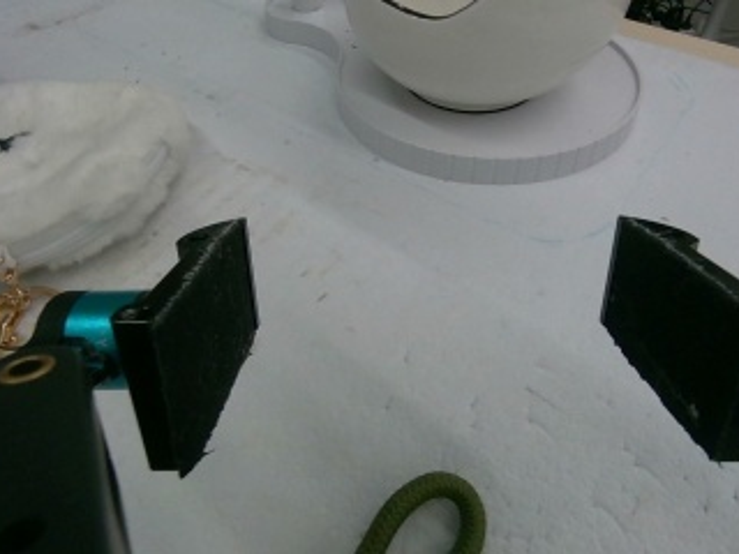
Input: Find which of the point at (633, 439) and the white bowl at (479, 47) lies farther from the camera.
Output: The white bowl at (479, 47).
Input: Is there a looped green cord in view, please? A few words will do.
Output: Yes, a green loop is visible.
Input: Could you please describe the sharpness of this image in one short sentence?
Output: The image is somewhat soft and lacks fine detail.
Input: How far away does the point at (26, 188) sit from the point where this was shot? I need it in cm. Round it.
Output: 21 centimetres.
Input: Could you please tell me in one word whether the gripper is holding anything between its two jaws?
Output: No
